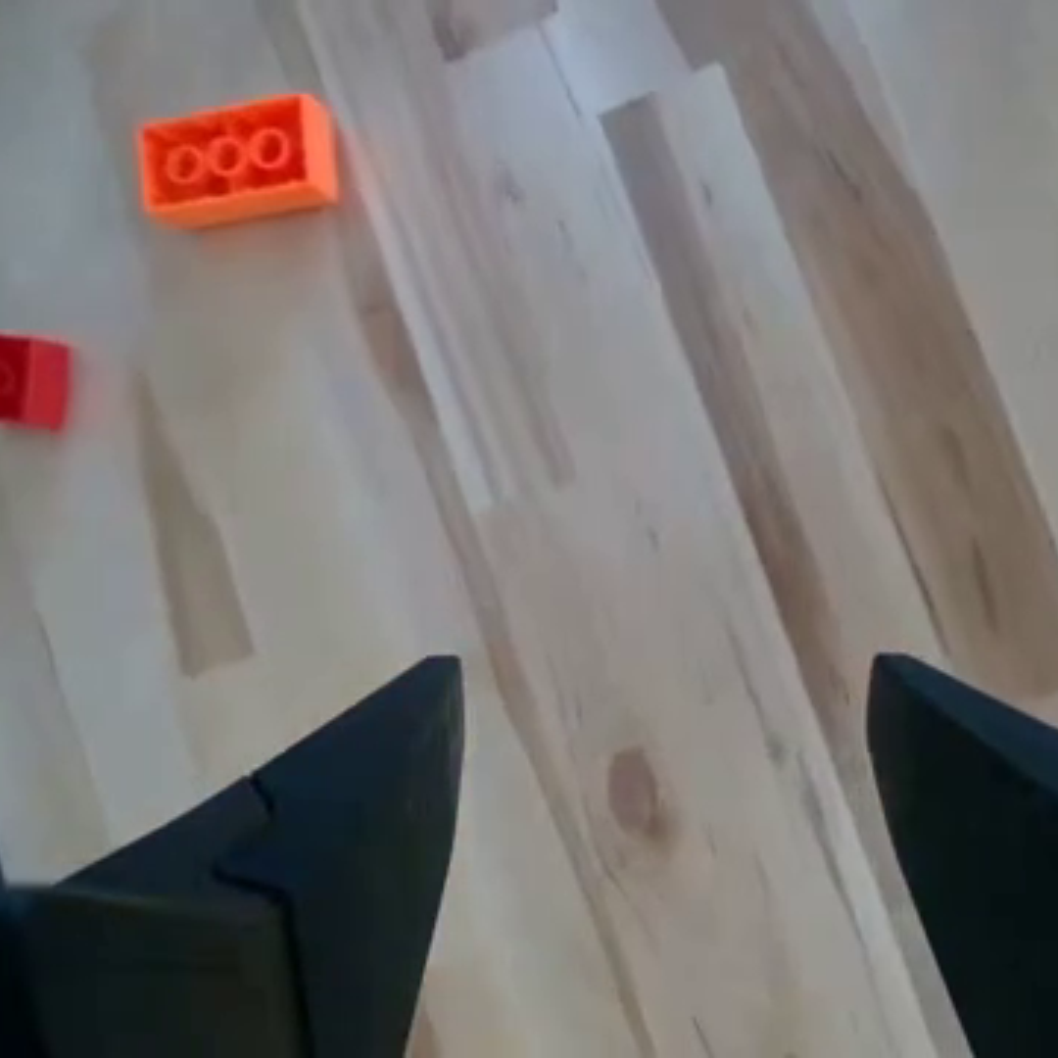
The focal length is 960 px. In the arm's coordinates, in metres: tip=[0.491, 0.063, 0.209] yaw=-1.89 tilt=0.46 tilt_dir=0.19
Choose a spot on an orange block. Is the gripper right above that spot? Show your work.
Orange block: pixel (236, 163)
Where the gripper would land: (768, 610)
Offset right in the picture ≈ -0.183 m
Offset up in the picture ≈ 0.156 m
Picture right, in the arm's axes = (cos(yaw), sin(yaw)) = (cos(-1.89), sin(-1.89)) = (-0.314, -0.949)
Picture up, in the arm's axes = (-sin(yaw), cos(yaw)) = (0.949, -0.314)
Move = offset right * picture right + offset up * picture up = -0.183 * (-0.314, -0.949) + 0.156 * (0.949, -0.314) = (0.206, 0.125) m
Target = tip + move = (0.491, 0.063) + (0.206, 0.125) = (0.697, 0.188) m
Distance to move = sqrt(0.206^2 + 0.125^2) = 0.241 m
Lined up (within 0.02 m)? 0.241 >= 0.02, so no
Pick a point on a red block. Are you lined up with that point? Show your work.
Red block: pixel (16, 365)
Where the gripper would land: (768, 610)
Offset right in the picture ≈ -0.265 m
Offset up in the picture ≈ 0.086 m
Picture right, in the arm's axes = (cos(yaw), sin(yaw)) = (cos(-1.89), sin(-1.89)) = (-0.314, -0.949)
Picture up, in the arm's axes = (-sin(yaw), cos(yaw)) = (0.949, -0.314)
Move = offset right * picture right + offset up * picture up = -0.265 * (-0.314, -0.949) + 0.086 * (0.949, -0.314) = (0.165, 0.224) m
Target = tip + move = (0.491, 0.063) + (0.165, 0.224) = (0.656, 0.287) m
Distance to move = sqrt(0.165^2 + 0.224^2) = 0.278 m
Lined up (within 0.02 m)? 0.278 >= 0.02, so no
